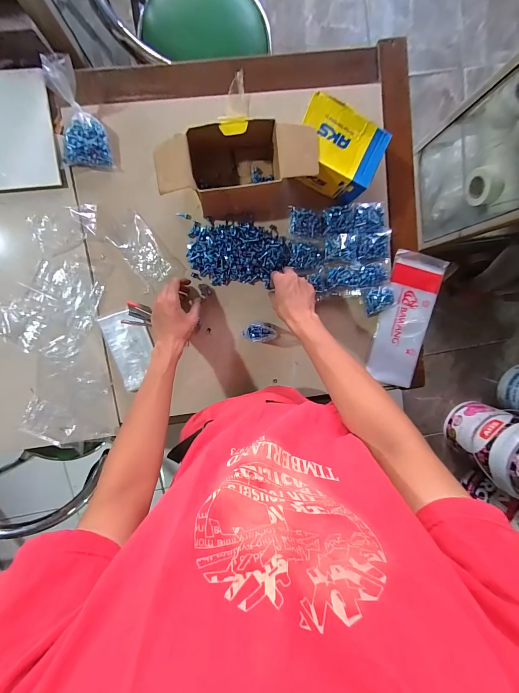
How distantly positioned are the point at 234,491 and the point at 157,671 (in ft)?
0.410

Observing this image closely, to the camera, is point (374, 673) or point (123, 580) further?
point (123, 580)

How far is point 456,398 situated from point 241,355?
4.490 ft

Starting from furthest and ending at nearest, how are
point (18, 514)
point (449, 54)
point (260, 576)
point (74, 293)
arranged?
point (18, 514) → point (449, 54) → point (74, 293) → point (260, 576)

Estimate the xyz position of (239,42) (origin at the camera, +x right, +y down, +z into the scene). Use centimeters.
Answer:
(-5.9, -87.1, 87.7)

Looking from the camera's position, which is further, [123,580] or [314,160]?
[314,160]

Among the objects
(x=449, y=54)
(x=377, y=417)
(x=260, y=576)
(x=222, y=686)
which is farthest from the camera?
(x=449, y=54)

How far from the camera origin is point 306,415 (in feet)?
1.340

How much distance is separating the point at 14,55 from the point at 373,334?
937 mm

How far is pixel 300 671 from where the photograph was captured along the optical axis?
0.496 ft

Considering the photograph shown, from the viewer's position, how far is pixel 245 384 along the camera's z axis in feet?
2.125

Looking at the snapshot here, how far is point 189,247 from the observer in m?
0.595

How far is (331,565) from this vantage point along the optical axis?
22.0 centimetres

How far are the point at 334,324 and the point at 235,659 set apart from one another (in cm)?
55.6

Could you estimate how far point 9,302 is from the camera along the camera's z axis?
58.1cm

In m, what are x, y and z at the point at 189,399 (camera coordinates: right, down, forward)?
(-0.144, 0.109, 0.626)

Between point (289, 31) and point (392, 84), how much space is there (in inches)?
39.70

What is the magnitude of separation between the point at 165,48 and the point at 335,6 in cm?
84.0

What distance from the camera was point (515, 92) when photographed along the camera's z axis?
31.23 inches

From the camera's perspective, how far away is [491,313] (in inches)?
53.68

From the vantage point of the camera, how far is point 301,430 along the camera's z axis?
380 mm

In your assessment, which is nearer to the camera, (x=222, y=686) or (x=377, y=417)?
(x=222, y=686)

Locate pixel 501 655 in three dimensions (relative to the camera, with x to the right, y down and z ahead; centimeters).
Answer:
(12.9, 16.5, 16.3)
